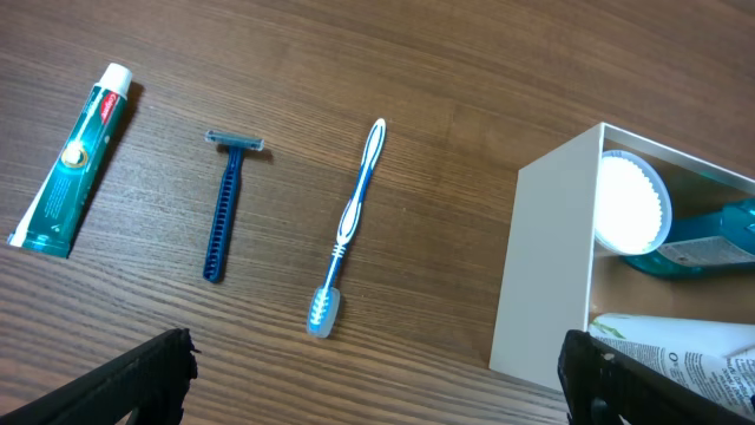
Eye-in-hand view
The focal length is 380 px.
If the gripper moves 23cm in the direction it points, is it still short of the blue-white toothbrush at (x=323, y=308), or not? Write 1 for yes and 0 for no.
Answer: 0
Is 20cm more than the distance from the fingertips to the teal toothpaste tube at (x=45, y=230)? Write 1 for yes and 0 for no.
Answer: 0
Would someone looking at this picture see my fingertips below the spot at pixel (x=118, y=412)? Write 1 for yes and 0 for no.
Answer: 0
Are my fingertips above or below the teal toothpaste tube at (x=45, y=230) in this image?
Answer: below
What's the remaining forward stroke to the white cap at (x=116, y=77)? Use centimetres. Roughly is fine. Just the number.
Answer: 23
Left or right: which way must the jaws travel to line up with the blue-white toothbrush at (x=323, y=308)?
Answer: left
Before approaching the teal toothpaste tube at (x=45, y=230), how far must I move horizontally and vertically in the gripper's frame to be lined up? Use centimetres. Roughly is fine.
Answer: 23 to the left and 5 down
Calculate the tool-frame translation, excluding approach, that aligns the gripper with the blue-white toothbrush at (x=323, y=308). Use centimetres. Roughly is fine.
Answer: 4 to the left and 11 down
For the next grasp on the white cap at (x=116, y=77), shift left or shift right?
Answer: left
